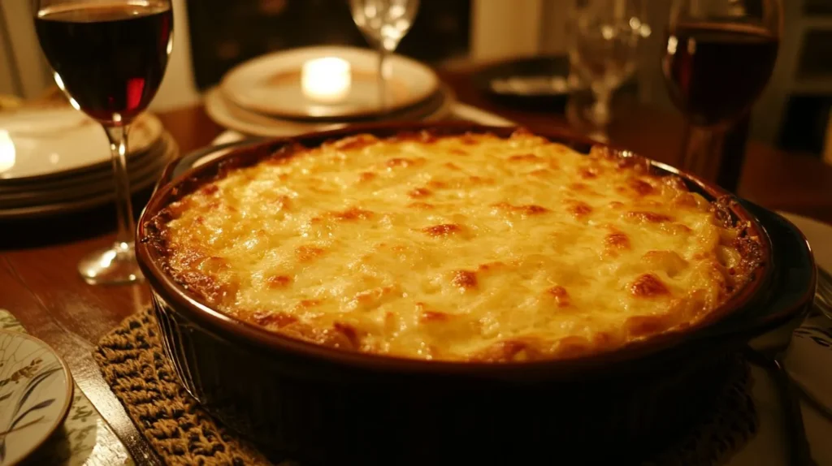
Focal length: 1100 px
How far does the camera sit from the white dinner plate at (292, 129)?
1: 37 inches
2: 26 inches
1: 37 inches
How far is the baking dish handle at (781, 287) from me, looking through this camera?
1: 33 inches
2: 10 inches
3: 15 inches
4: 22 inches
4: 22 inches
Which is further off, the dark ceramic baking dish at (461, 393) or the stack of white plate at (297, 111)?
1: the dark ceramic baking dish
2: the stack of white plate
2: the stack of white plate
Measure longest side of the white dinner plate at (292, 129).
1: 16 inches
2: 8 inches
2: 8 inches
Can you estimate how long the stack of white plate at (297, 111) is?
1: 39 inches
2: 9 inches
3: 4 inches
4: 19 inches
2: 9 inches
